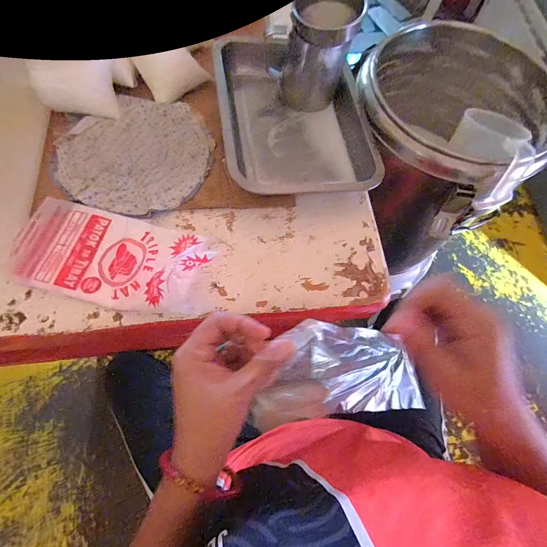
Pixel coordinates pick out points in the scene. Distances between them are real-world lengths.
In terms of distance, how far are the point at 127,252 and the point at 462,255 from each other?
4.170 feet

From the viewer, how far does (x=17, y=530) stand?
850 millimetres

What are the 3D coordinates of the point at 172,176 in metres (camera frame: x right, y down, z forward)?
(-0.124, -0.118, 0.369)

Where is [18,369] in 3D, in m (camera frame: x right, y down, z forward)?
(-0.832, 0.313, 0.988)

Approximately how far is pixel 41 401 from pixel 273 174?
3.557 ft

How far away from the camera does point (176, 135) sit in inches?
15.30

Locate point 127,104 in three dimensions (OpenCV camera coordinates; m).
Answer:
(-0.193, -0.224, 0.402)

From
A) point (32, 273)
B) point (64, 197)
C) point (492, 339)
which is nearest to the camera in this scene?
point (492, 339)

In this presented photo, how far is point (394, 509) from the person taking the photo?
0.682 ft

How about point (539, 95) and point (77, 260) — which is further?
point (539, 95)

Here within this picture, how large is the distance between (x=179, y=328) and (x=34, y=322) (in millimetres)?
143

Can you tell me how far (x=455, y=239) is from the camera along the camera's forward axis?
123.7 cm

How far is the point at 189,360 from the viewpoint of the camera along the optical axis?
233 millimetres

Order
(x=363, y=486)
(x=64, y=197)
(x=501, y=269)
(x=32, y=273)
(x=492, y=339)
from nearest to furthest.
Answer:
(x=492, y=339)
(x=363, y=486)
(x=32, y=273)
(x=64, y=197)
(x=501, y=269)

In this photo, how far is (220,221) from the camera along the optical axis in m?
0.364

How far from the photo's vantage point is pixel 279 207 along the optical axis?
0.375 metres

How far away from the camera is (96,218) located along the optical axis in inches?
13.34

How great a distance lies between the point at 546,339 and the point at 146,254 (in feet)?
4.530

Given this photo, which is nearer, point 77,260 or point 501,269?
point 77,260

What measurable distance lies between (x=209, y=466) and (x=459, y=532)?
6.46 inches

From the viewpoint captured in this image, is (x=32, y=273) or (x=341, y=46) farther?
(x=341, y=46)

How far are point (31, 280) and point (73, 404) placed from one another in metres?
0.872

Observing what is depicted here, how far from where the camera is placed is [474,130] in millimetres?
386
